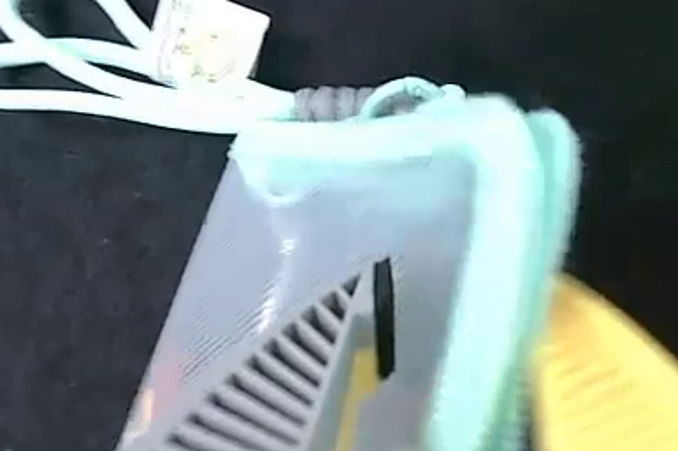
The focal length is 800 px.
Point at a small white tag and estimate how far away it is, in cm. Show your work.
Pixel: (209, 34)
Edge pixels: (154, 25), (256, 57)
Span in pixels = √((256 - 154)² + (57 - 25)²) = 107 px
Physical span ≈ 3.0 cm
Distance = focal length × physical span / span in pixels = 800 × 3.0 / 107 = 22.4 cm
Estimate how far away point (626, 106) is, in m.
0.213
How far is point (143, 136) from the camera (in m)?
0.219
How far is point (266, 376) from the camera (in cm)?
9.8
